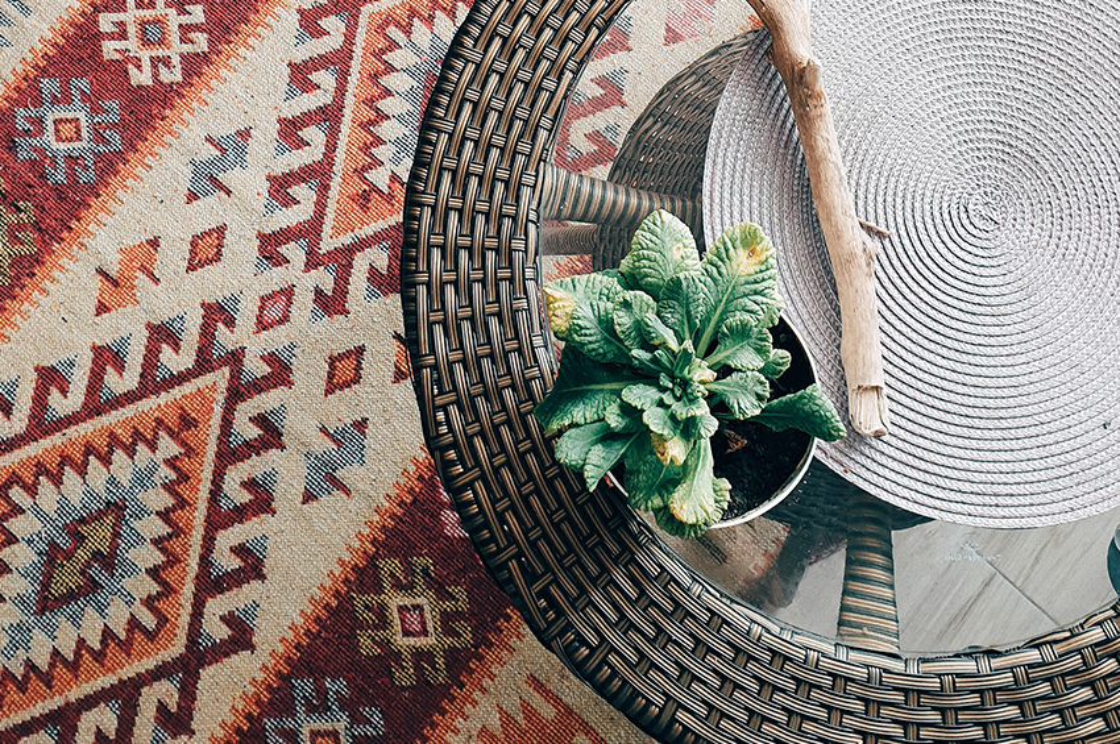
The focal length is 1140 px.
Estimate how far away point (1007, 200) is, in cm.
75.1
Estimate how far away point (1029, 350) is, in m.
0.736
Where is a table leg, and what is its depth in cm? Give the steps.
Position in the image: (868, 580)
Endpoints: (867, 494), (870, 649)
Span in the image = sqrt((870 - 867)**2 + (649 - 494)**2) = 155 px
True span ~ 10.3 cm
Depth = focal length * true span / span in the image = 1140 * 10.3 / 155 = 75.8 cm
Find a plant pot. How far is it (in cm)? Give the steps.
Position in the image: (762, 445)
Endpoints: (717, 527), (809, 358)
Span in the image = sqrt((809 - 717)**2 + (527 - 358)**2) = 192 px
True span ~ 11.9 cm
Depth = focal length * true span / span in the image = 1140 * 11.9 / 192 = 70.7 cm
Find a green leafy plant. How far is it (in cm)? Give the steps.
Position in the image: (671, 366)
Endpoints: (639, 508), (729, 229)
Span in the image = sqrt((729 - 639)**2 + (508 - 229)**2) = 293 px
True span ~ 16.3 cm
Depth = focal length * true span / span in the image = 1140 * 16.3 / 293 = 63.4 cm
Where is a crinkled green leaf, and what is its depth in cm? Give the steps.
Position in the image: (739, 282)
Endpoints: (704, 354), (754, 225)
Span in the image = sqrt((754 - 704)**2 + (354 - 225)**2) = 138 px
True span ~ 7.7 cm
Depth = focal length * true span / span in the image = 1140 * 7.7 / 138 = 63.6 cm
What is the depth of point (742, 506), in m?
0.704
